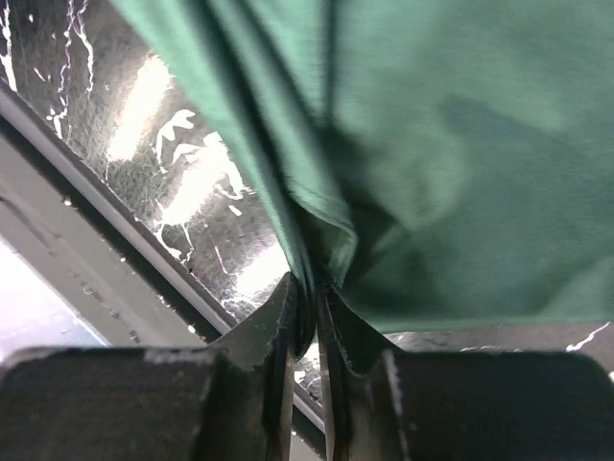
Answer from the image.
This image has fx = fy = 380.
Quick one: lateral offset from the jaws to the green cloth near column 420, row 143, in cm?
Answer:
right 3.4 centimeters
How far must the jaws travel forward to reach the level of the green cloth, in cm?
Answer:
approximately 1.0 centimeters
